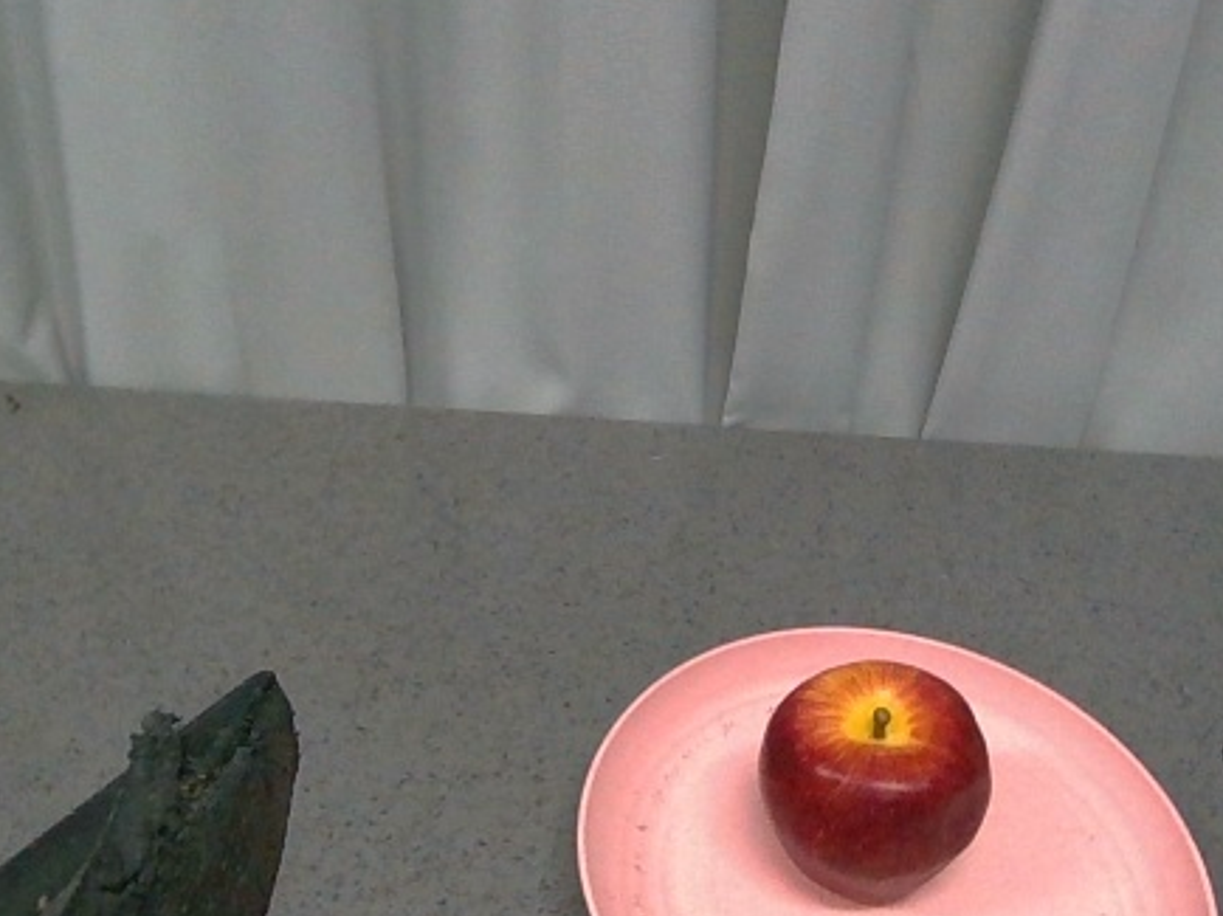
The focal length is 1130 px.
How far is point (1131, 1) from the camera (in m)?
0.558
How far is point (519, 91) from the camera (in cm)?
60.7
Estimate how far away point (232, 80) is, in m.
0.606
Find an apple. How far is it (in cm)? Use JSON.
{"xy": [877, 770], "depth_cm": 37.2}
